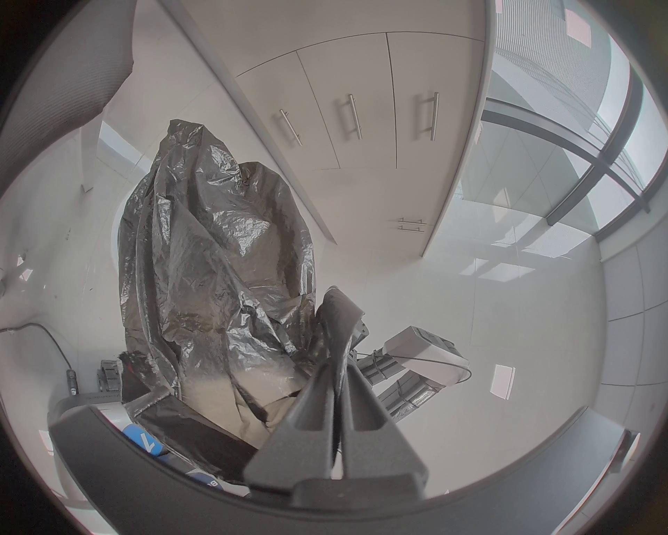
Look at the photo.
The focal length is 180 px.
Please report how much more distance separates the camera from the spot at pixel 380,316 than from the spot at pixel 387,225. 18.0 centimetres.
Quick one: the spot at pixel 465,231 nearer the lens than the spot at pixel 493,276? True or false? False.
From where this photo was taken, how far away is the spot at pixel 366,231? 112.7 centimetres.
